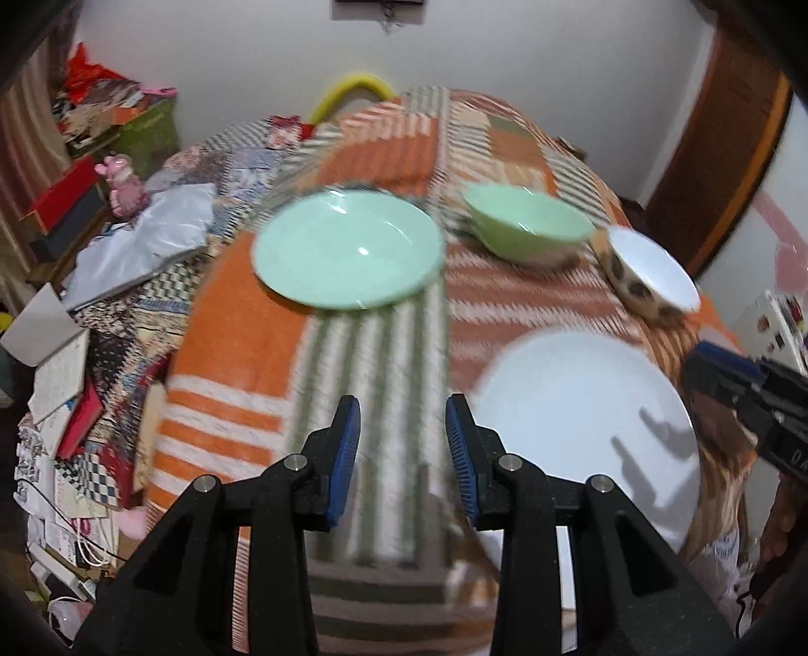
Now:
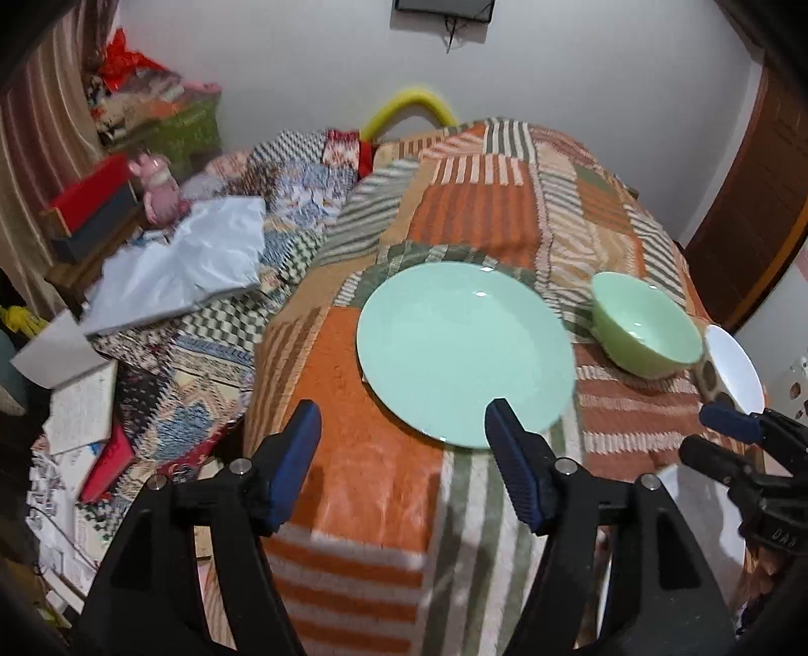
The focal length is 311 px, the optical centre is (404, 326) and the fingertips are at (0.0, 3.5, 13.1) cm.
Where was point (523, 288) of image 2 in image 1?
[402, 203]
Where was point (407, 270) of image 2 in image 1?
[304, 202]
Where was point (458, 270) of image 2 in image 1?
[347, 196]
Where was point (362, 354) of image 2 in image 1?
[257, 259]
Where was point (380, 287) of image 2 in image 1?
[281, 216]
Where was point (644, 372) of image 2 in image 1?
[525, 255]
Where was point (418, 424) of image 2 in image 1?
[294, 297]
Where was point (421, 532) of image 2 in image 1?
[281, 379]
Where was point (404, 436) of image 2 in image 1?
[279, 308]
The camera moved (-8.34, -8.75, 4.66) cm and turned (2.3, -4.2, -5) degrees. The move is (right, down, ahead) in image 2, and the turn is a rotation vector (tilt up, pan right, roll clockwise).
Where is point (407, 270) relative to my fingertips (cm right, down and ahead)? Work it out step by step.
Same point in image 1: (304, 202)
Lens distortion: too large to triangulate
Estimated depth ≈ 29.0 cm
Right of the camera = (x - centre x) · depth / focal length = (407 - 404) · 29.0 / 311 = 0.3 cm
Down from the camera = (y - centre y) · depth / focal length = (270 - 326) · 29.0 / 311 = -5.2 cm
From the fingertips = (right, down, depth) - fingertips = (0.3, -5.2, 29.0) - (0.0, 3.5, 13.1) = (0.3, -8.7, 15.9) cm
Between the fingers? no
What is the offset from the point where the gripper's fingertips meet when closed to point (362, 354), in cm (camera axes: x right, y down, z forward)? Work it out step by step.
Same point in image 1: (257, 259)
Lens distortion: too large to triangulate
Estimated depth ≈ 22.5 cm
Right of the camera = (x - centre x) · depth / focal length = (362 - 404) · 22.5 / 311 = -3.0 cm
Down from the camera = (y - centre y) · depth / focal length = (354 - 326) · 22.5 / 311 = 2.0 cm
From the fingertips = (right, down, depth) - fingertips = (-3.0, 2.0, 22.5) - (0.0, 3.5, 13.1) = (-3.0, -1.5, 9.4) cm
Between the fingers? no
